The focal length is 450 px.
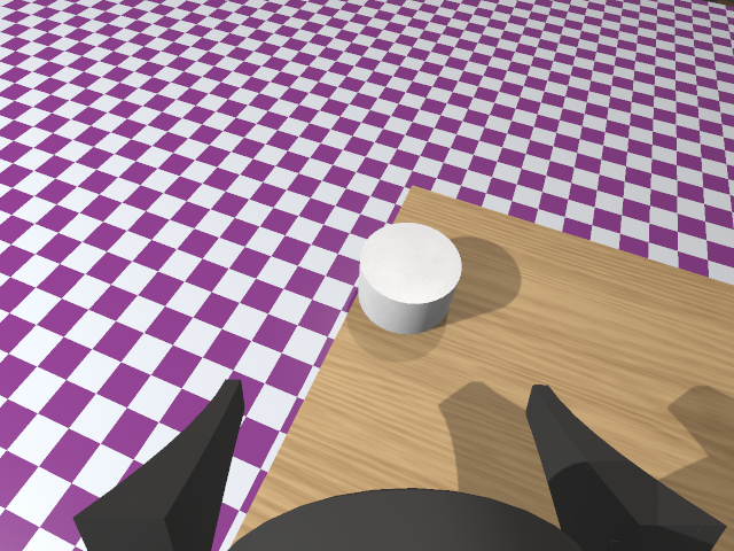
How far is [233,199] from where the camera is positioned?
0.971 ft

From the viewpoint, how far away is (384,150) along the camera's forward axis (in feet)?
1.086

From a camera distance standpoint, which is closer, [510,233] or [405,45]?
[510,233]

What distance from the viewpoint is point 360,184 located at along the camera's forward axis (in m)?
0.310

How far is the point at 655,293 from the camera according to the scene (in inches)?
10.48

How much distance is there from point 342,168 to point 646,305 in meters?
0.210

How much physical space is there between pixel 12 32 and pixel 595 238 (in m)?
0.513

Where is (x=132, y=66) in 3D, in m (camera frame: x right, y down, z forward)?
(-0.197, -0.176, 0.380)

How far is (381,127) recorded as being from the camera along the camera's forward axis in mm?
347

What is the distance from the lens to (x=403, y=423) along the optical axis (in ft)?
0.705

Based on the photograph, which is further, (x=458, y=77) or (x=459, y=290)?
(x=458, y=77)

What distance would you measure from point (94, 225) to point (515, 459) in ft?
0.892

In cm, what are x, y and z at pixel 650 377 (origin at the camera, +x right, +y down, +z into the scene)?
(14.8, 5.3, 23.5)

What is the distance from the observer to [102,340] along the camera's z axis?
23.4 centimetres

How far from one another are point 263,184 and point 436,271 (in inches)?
5.64

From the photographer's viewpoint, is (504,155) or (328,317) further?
(504,155)

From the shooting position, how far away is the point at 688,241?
0.293 m

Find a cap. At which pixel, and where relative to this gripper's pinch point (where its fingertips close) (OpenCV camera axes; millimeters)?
[407,277], offset (14, -39, 76)
